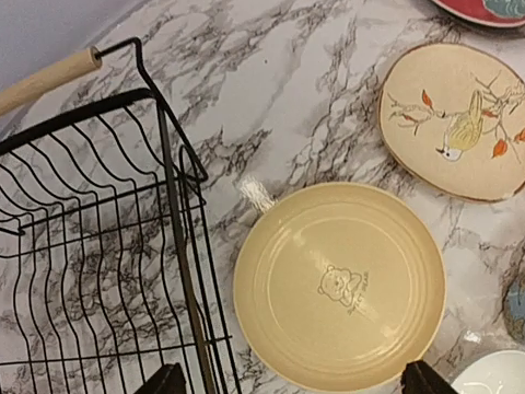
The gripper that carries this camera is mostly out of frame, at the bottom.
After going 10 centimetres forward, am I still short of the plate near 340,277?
yes
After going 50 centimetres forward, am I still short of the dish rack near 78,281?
no
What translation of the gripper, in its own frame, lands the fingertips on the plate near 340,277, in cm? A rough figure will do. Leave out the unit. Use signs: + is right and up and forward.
(+5, -13, +22)
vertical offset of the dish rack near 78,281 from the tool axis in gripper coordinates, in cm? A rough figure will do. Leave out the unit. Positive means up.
-16
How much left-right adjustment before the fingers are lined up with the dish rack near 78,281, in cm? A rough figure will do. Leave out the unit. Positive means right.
-25
